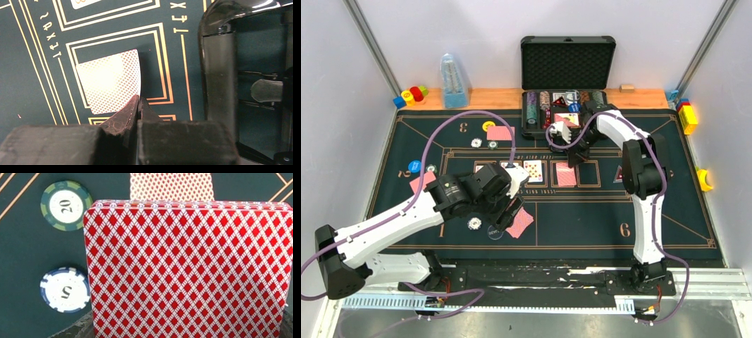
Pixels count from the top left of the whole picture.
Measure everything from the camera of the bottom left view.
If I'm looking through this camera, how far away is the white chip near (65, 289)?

about 29.7 centimeters

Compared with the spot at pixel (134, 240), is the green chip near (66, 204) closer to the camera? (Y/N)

N

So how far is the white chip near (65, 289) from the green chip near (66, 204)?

about 7.2 centimeters

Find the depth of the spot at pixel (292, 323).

about 10.8 centimeters

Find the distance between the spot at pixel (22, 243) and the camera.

about 30.1 centimeters

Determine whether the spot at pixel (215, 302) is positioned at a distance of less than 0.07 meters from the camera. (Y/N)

N

